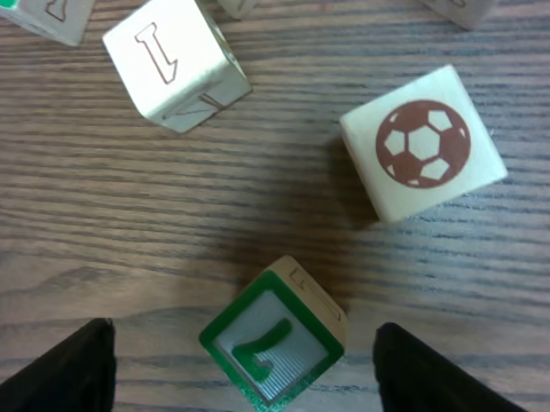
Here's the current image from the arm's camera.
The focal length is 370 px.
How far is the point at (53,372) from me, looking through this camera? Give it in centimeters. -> About 6.5 cm.
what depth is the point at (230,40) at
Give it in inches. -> The depth is 5.2 in.
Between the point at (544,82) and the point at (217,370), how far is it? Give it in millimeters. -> Roughly 140 mm.
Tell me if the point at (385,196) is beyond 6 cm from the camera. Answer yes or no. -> Yes
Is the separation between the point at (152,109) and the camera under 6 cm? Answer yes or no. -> No
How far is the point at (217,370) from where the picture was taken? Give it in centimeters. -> 13.3 cm.
